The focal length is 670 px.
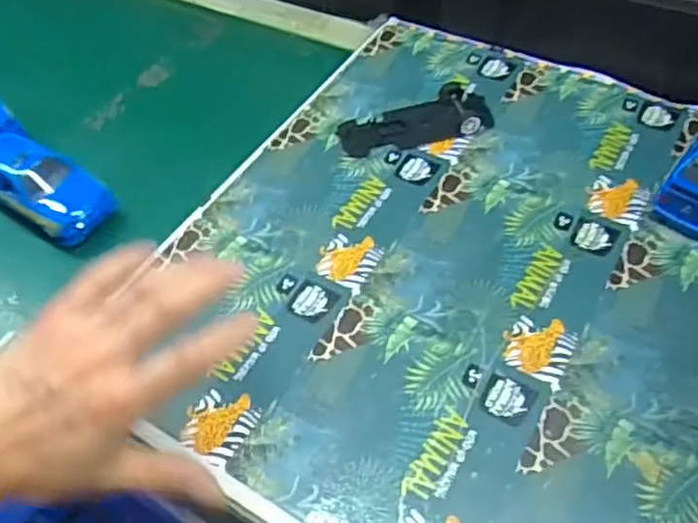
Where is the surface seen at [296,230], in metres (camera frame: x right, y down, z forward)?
(-0.039, -0.023, 0.498)

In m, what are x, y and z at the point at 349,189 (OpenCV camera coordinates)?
(0.000, -0.055, 0.520)

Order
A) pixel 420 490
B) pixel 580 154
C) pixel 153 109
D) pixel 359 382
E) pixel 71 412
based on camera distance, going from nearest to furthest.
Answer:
pixel 71 412 → pixel 420 490 → pixel 359 382 → pixel 580 154 → pixel 153 109

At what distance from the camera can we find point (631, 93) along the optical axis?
57.2 cm

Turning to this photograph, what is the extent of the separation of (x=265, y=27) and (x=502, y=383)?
443 millimetres

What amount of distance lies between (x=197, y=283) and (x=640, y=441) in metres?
0.26

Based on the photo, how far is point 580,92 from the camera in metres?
0.58

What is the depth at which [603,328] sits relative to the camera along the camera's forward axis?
430 mm

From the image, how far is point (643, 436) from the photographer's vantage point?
38.4cm

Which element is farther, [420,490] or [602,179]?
[602,179]

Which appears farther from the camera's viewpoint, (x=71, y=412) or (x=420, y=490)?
(x=420, y=490)

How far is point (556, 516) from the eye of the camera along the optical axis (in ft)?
1.17

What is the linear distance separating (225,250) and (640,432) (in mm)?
293

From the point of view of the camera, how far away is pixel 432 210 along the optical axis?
50.2cm

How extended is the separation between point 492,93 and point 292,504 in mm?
383

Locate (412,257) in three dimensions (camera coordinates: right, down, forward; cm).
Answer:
(4.5, -0.3, 47.6)

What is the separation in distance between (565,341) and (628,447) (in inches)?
2.90

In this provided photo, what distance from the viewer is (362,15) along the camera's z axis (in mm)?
670

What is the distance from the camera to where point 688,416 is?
0.39m

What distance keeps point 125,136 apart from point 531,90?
35.4 cm

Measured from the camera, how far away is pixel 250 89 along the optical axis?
0.62m

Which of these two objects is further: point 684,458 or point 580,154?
point 580,154

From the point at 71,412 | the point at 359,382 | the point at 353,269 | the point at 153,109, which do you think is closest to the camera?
the point at 71,412
